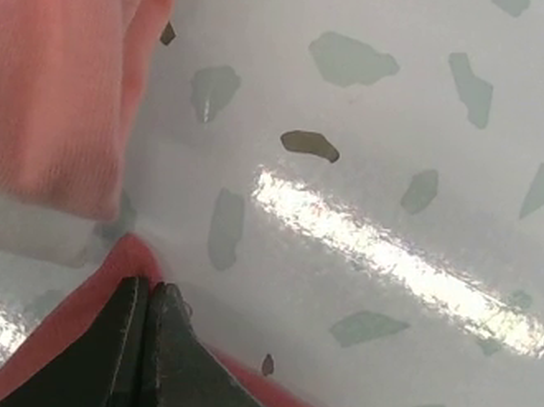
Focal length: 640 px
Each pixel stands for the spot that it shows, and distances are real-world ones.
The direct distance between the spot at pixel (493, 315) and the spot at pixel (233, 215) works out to 0.067 meters.
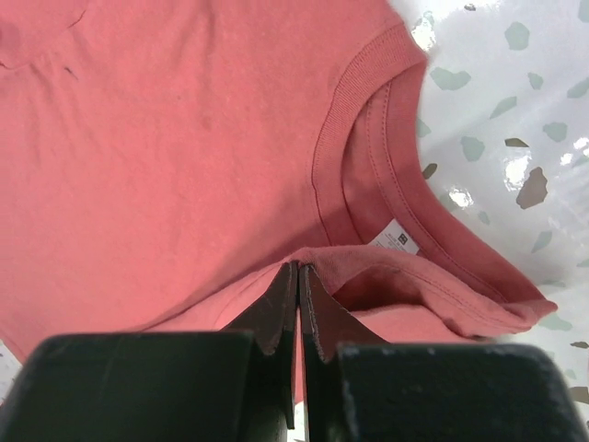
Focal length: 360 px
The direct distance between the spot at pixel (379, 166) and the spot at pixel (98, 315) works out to 0.346 meters.
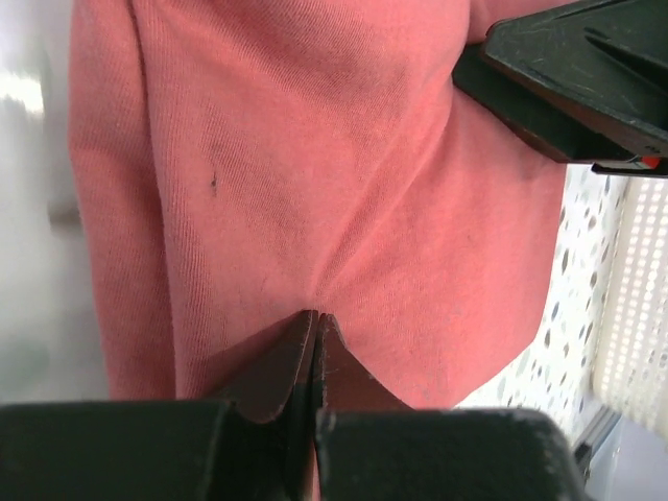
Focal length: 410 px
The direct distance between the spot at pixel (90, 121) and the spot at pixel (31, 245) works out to 0.034 meters.
